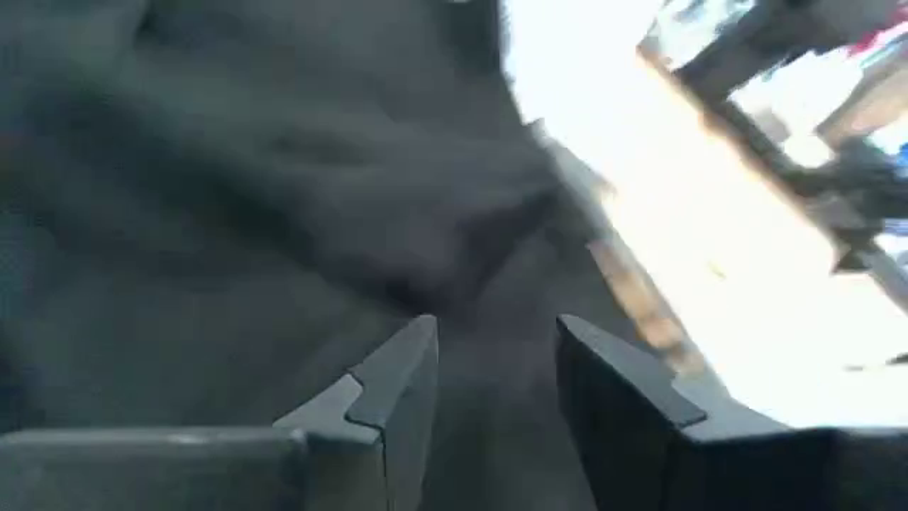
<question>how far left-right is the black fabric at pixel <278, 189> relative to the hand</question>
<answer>Around 7.4 centimetres to the left.</answer>
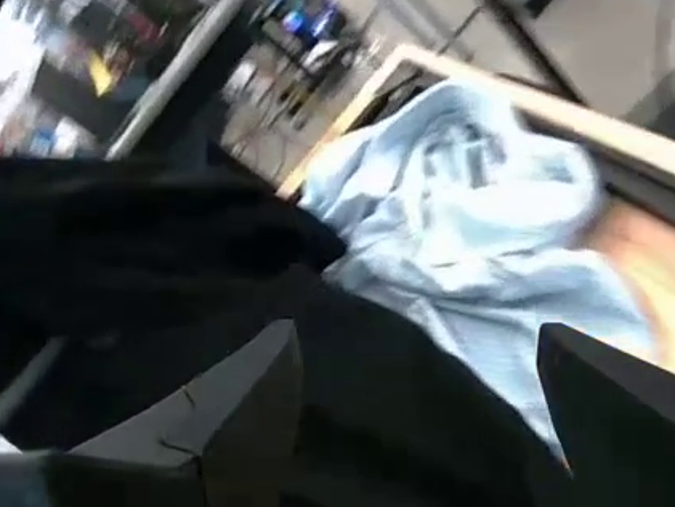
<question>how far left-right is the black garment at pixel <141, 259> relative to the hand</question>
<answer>Around 12.9 centimetres to the left.</answer>
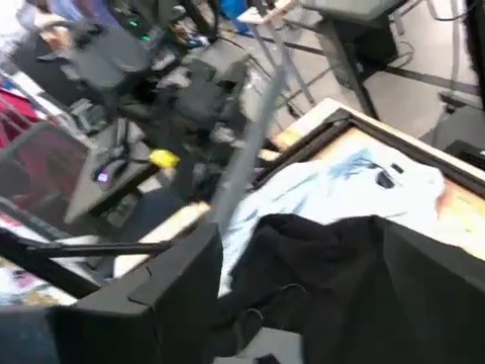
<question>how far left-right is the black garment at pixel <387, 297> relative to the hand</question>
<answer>Around 14.4 centimetres to the right.</answer>
